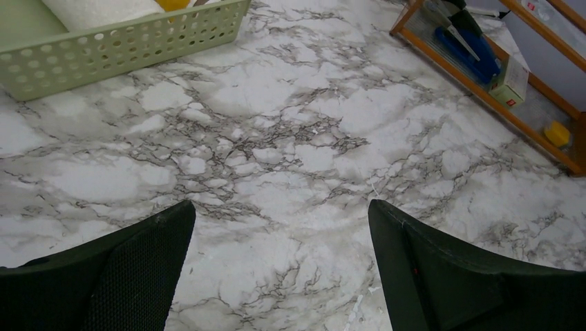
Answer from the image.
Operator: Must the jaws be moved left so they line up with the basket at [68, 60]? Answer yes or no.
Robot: yes
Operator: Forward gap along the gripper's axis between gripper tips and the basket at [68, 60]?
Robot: approx. 19.0 centimeters
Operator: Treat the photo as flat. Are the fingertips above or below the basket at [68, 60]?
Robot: below
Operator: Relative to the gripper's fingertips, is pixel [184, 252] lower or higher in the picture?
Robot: lower
